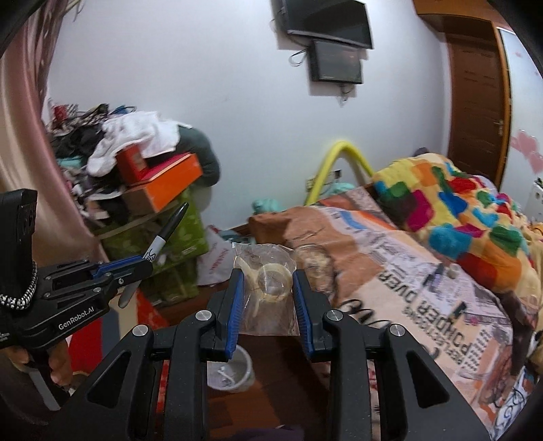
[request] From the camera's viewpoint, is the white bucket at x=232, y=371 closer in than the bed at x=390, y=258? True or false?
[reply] False
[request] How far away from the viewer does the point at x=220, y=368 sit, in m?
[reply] 0.704 m
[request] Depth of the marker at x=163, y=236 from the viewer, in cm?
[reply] 19.4 cm
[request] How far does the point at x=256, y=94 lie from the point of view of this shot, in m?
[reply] 1.021 m
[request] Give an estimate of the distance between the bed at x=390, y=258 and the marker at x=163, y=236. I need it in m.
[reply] 0.553 m
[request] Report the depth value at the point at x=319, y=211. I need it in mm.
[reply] 659 mm
